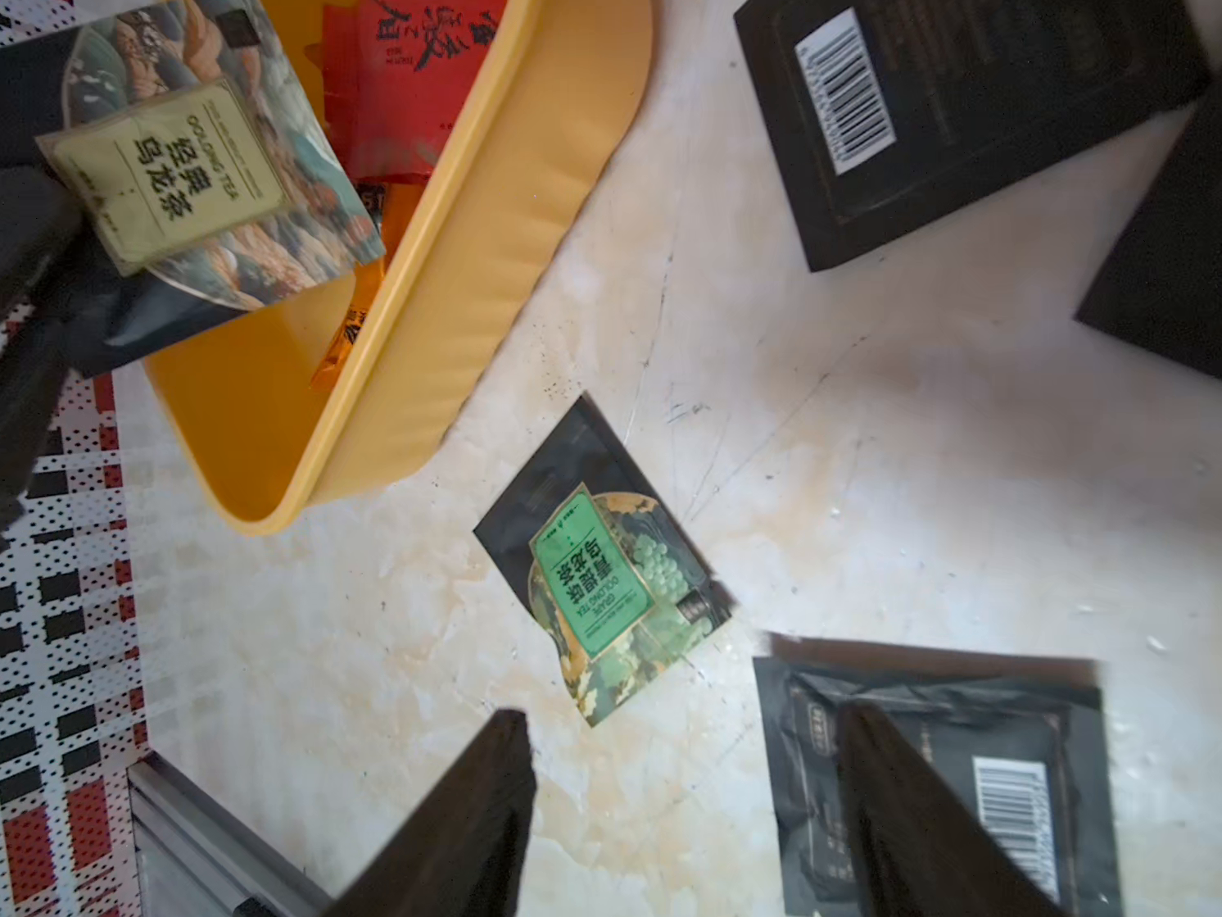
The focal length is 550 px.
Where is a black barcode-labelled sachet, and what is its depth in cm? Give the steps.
Location: (835, 57)
Endpoints: (823, 25), (867, 159)
Apparent span = √((867 − 823)² + (159 − 25)²) = 141 px
True span ≈ 3.7 cm
Depth = focal length × true span ÷ apparent span = 550 × 3.7 ÷ 141 = 14.4 cm
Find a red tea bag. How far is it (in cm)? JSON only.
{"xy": [409, 40], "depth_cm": 18.6}
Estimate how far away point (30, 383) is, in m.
0.153
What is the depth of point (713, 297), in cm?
17.7
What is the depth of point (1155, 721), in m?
0.131
